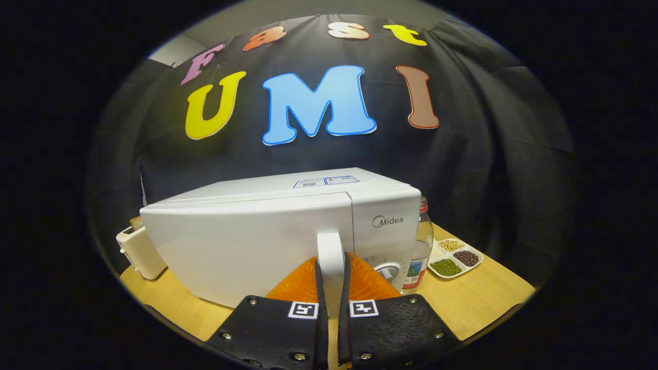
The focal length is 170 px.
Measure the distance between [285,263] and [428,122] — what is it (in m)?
0.61

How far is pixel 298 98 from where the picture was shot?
0.45 metres

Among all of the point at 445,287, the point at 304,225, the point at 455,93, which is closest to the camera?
the point at 304,225

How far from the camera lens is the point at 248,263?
0.445 ft

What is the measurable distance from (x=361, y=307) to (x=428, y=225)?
192 millimetres

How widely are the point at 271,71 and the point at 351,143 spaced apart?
1.436 feet

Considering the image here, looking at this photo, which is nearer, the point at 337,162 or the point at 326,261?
the point at 326,261

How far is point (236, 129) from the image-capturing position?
1.526ft

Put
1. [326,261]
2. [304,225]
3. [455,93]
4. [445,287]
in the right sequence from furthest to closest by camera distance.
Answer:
[455,93]
[445,287]
[304,225]
[326,261]

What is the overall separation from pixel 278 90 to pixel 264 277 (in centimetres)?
58.1

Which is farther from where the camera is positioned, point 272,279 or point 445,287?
point 445,287

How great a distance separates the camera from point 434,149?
1.612 feet

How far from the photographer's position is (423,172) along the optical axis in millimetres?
509

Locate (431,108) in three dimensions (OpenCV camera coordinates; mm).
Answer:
(349, -339, 456)

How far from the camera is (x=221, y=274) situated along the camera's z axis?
0.14 meters

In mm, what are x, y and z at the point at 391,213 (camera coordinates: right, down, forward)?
(51, 22, 141)

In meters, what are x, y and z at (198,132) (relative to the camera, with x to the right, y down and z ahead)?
(-0.521, -0.263, 0.454)

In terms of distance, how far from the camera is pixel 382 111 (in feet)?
1.50

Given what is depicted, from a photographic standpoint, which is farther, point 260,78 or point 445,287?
point 260,78

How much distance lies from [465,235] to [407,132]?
0.57m

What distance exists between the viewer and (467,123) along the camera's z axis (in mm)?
450

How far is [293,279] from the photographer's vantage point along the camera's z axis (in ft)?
0.31

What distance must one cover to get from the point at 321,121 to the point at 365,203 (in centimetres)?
41.7
